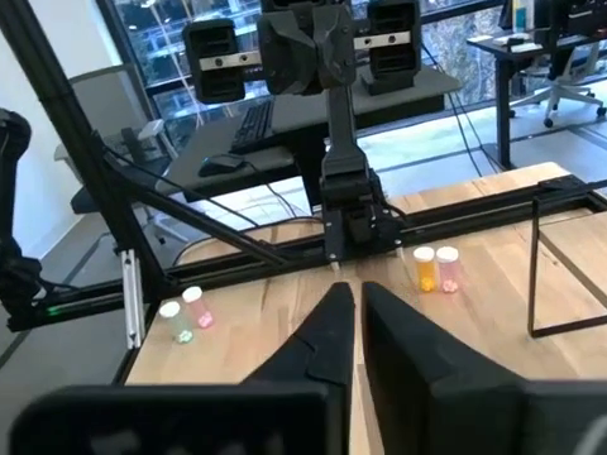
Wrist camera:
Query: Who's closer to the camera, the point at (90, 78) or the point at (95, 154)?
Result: The point at (95, 154)
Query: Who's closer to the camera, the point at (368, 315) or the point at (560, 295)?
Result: The point at (368, 315)
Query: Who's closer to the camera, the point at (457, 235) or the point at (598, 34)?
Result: The point at (457, 235)
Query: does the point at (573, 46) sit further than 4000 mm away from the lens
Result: Nope
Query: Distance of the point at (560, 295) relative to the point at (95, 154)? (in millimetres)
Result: Roughly 644 mm
